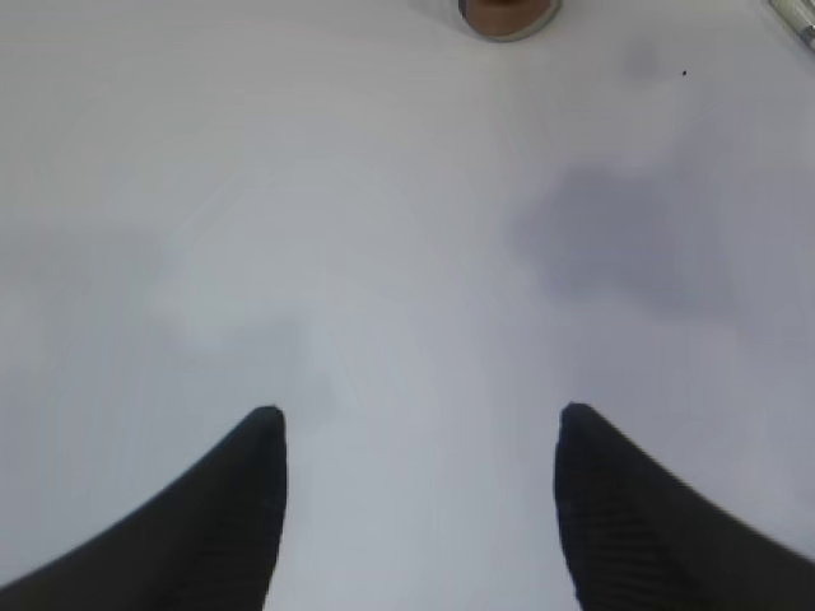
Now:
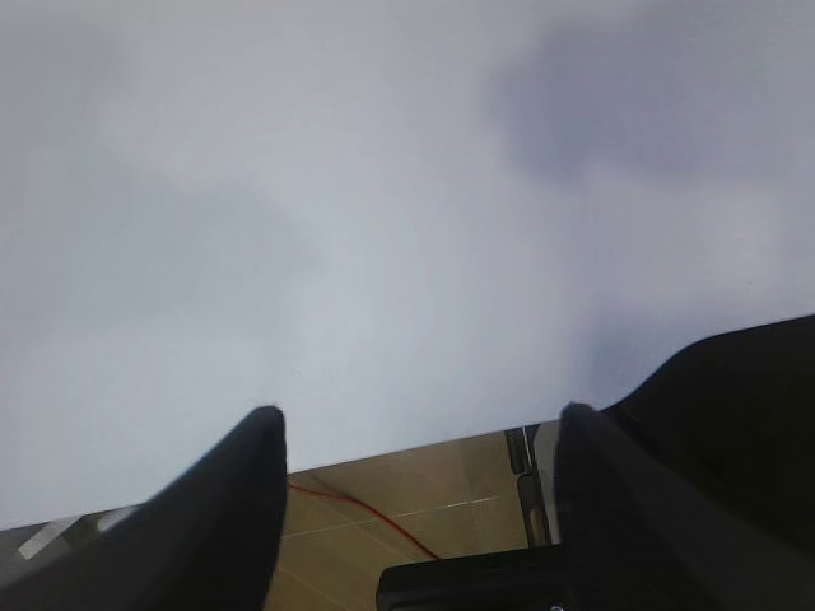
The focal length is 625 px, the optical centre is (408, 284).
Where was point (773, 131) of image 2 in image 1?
[771, 384]
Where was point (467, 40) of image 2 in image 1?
[487, 308]
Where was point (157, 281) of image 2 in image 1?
hidden
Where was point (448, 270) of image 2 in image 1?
[481, 518]
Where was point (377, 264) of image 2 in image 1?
[412, 512]
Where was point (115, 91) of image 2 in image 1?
[184, 356]
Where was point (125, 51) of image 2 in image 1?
[196, 324]
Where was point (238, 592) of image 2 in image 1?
on the gripper
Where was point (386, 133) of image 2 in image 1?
[419, 388]
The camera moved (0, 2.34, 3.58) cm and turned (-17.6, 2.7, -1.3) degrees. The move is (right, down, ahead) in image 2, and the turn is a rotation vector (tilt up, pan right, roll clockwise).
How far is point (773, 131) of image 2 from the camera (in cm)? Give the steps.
Same point in image 1: (771, 384)
Lens distortion: small
With the camera's turn undone = (771, 384) rotated by (17.6, -2.7, 1.3) degrees = (731, 198)
Parallax in y = 198 - 131 = 67 px
Pixels from centre = 198 - 284 = -86 px
Depth = (focal length * move down - pixels from centre * move ahead) / parallax = (625 * 2.34 - (-86) * 3.58) / 67 = (1462.5 - (-307.88)) / 67 = 1770.38 / 67 = 26.4 cm
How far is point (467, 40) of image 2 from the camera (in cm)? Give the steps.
Same point in image 1: (487, 308)
Lens distortion: small
With the camera's turn undone = (487, 308) rotated by (17.6, -2.7, 1.3) degrees = (461, 114)
Parallax in y = 114 - 40 = 74 px
Pixels from centre = 114 - 284 = -170 px
Depth = (focal length * move down - pixels from centre * move ahead) / parallax = (625 * 2.34 - (-170) * 3.58) / 74 = (1462.5 - (-608.6)) / 74 = 2071.1 / 74 = 28.0 cm
